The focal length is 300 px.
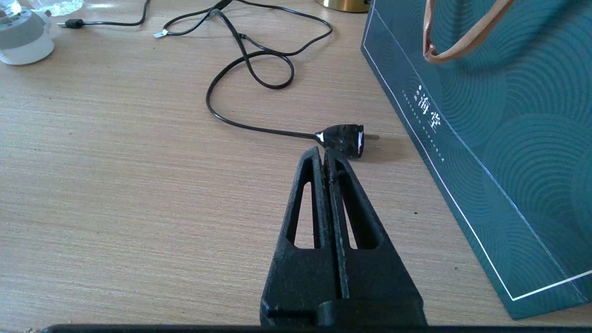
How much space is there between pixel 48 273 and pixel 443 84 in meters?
0.333

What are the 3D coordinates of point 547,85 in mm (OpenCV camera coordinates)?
(132, -43, 155)

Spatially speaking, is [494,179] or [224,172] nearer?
[494,179]

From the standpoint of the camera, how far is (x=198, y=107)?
1.035ft

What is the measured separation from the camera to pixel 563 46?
0.143 m

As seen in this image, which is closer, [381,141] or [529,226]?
[529,226]

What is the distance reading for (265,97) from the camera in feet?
1.074

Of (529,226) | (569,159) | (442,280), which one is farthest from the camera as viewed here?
(442,280)

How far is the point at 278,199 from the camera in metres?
0.254

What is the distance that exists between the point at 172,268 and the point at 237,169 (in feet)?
0.320

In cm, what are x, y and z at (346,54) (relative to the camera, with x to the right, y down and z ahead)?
(6.1, -14.3, 37.4)

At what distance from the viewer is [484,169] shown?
8.32 inches

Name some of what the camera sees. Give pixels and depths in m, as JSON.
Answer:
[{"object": "dark bag", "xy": [499, 116], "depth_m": 0.189}]

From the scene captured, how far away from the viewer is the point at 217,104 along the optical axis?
1.048 feet

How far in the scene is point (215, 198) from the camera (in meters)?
0.253

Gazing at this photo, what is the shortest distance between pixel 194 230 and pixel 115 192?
0.082 m

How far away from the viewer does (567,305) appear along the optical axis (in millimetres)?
167

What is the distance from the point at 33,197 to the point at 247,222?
185 millimetres
